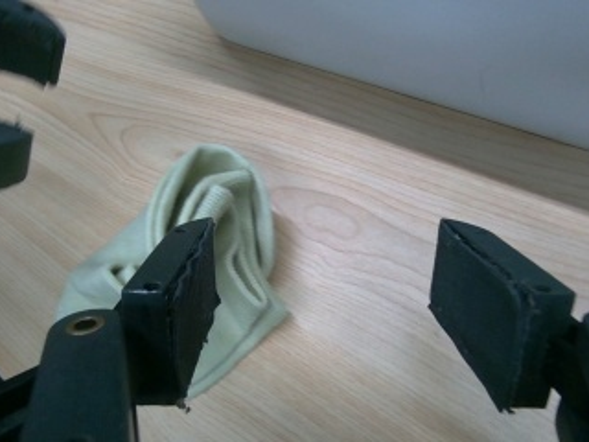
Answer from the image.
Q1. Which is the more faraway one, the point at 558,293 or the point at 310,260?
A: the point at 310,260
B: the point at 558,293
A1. A: the point at 310,260

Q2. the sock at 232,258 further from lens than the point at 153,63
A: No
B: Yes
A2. A: No

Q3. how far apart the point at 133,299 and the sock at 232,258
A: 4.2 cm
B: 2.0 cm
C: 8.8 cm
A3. C: 8.8 cm

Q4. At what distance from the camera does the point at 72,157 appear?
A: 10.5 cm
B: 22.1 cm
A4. B: 22.1 cm

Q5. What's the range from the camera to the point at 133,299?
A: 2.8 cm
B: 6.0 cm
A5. B: 6.0 cm

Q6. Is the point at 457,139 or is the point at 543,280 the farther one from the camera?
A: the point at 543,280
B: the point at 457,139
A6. B: the point at 457,139

